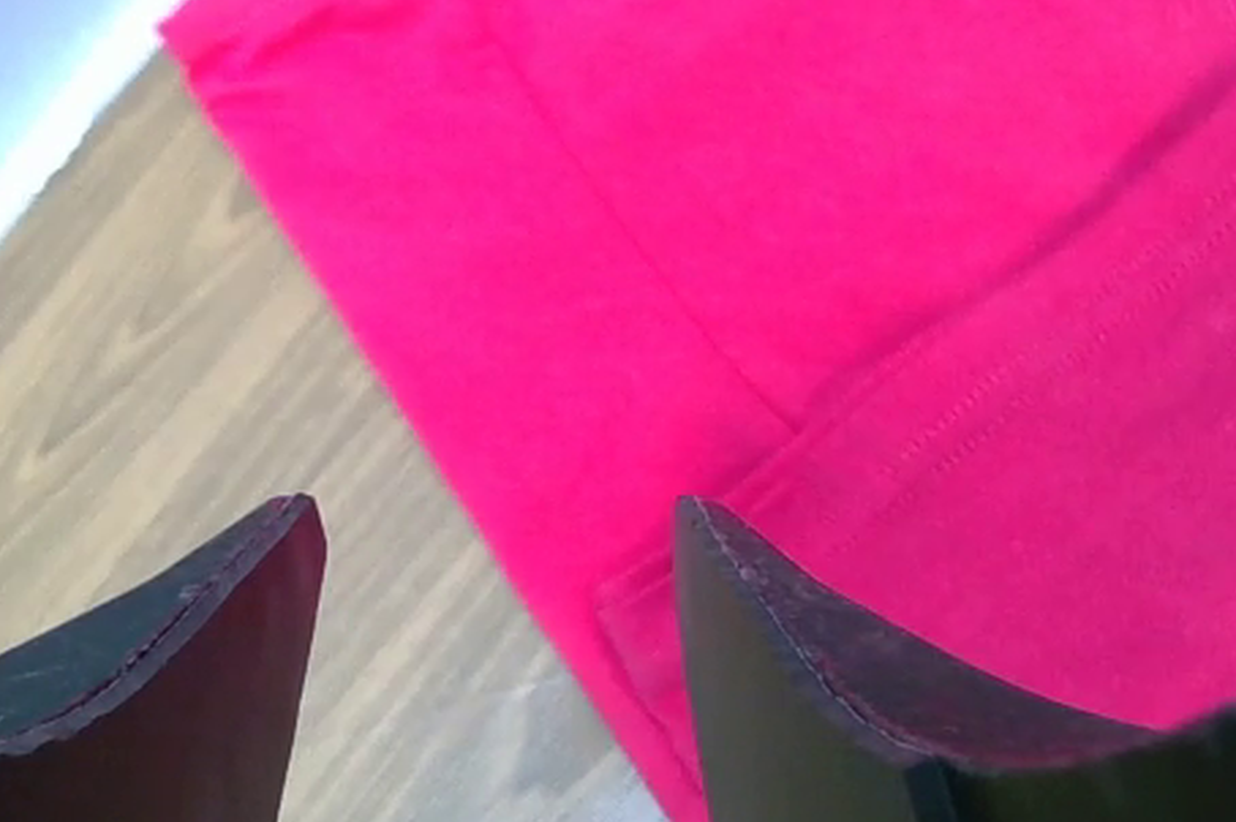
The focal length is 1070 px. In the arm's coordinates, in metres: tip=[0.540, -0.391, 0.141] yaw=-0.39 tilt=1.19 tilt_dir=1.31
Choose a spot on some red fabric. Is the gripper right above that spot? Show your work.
Red fabric: at (888, 161)
Going straight down, the gripper lands at: (650, 591)
Gap right in the image ≈ 0.062 m
Gap up in the image ≈ 0.096 m
Image right, in the arm's axes = (cos(yaw), sin(yaw)) = (cos(-0.39), sin(-0.39)) = (0.925, -0.380)
Image up, in the arm's axes = (-sin(yaw), cos(yaw)) = (0.380, 0.925)
Move = gap right × image right + gap up × image up = 0.062 × (0.925, -0.380) + 0.096 × (0.380, 0.925) = (0.094, 0.065) m
Goal = tip + move = (0.540, -0.391) + (0.094, 0.065) = (0.634, -0.326) m
Length of the move = √(0.094² + 0.065²) = 0.114 m
Lined up (within 0.02 m)? 0.114 ≥ 0.02, so no
